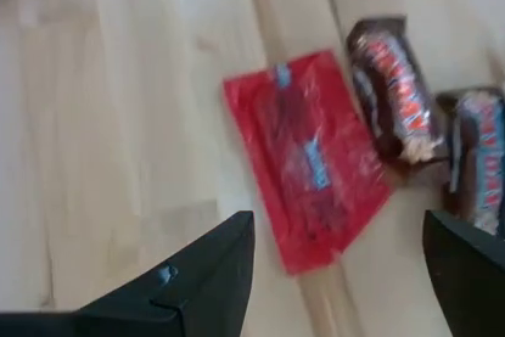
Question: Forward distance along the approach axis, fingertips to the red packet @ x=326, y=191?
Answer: 88 millimetres.

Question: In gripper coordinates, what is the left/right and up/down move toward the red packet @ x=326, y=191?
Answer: Left by 4 millimetres and down by 28 millimetres.

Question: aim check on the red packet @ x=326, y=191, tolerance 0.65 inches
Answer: Nope.

